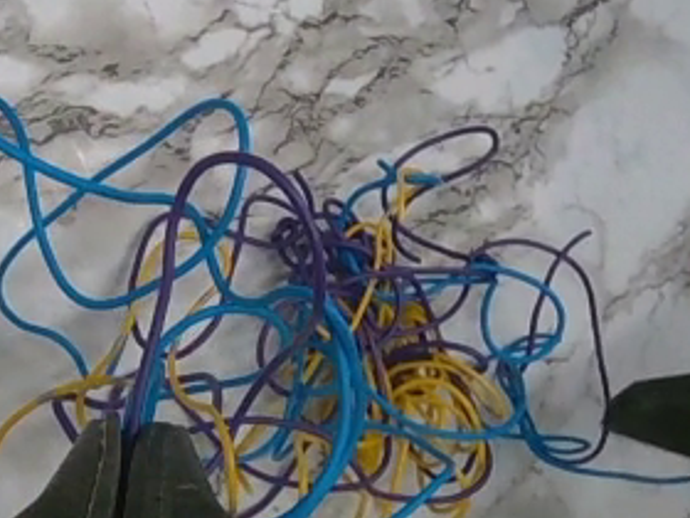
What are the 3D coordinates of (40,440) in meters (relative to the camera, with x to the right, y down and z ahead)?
(-0.072, 0.043, 0.220)

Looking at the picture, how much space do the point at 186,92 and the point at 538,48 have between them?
15.5 centimetres

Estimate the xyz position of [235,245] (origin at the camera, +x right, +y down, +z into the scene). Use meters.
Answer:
(-0.031, -0.004, 0.266)

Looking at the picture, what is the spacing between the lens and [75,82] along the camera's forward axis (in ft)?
0.789

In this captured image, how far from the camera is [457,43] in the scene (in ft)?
1.112

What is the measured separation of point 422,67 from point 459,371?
99mm

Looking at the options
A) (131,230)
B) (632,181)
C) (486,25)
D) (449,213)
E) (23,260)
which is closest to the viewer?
(23,260)

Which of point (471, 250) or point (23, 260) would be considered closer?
point (23, 260)

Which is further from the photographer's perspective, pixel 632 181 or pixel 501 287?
pixel 632 181

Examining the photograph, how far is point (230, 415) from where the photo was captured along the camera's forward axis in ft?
0.841

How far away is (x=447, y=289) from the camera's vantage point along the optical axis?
0.319 m

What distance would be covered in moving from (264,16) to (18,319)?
11.9 centimetres

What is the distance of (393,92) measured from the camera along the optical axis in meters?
0.315

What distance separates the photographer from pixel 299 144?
287 mm

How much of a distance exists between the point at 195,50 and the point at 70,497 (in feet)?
0.602

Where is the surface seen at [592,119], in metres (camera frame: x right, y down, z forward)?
(0.090, -0.051, 0.383)

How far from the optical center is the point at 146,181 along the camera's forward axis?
25.0 cm

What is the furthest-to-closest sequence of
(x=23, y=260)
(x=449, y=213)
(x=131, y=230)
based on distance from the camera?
(x=449, y=213), (x=131, y=230), (x=23, y=260)

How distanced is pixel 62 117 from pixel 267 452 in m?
0.105

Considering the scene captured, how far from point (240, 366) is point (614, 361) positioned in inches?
6.65

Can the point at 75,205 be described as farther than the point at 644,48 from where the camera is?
No

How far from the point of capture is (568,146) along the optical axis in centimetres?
37.2

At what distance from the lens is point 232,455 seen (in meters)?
0.255
